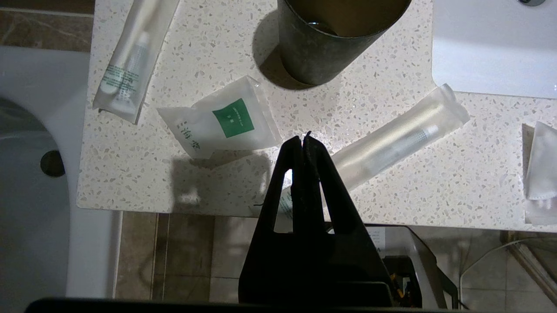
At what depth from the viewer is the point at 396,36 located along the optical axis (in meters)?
0.267

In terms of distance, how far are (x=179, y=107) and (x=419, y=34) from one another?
232 mm

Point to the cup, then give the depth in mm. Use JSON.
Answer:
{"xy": [331, 44], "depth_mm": 155}

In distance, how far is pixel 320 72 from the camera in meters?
0.216

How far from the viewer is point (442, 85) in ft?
0.867

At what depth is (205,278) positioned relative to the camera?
110.8cm

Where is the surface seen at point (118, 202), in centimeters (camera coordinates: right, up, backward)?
(-14.2, -3.7, -24.8)

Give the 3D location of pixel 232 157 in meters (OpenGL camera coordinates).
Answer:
(-0.042, 0.003, -0.253)

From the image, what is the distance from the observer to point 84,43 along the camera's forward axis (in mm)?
505

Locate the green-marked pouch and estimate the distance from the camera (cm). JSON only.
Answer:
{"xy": [221, 124], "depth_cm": 22.2}

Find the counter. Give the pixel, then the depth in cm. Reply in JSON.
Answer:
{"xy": [435, 182], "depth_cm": 26.2}

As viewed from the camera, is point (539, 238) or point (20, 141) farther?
point (539, 238)

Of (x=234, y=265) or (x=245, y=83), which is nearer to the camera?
(x=245, y=83)

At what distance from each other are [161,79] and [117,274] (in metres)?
0.414

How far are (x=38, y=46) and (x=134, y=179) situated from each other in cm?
44.5

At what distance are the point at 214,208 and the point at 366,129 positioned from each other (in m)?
0.156

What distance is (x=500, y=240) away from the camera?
116.7 centimetres

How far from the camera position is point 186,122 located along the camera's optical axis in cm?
22.0

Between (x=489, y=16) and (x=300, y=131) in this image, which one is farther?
(x=489, y=16)

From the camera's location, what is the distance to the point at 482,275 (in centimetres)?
116.5
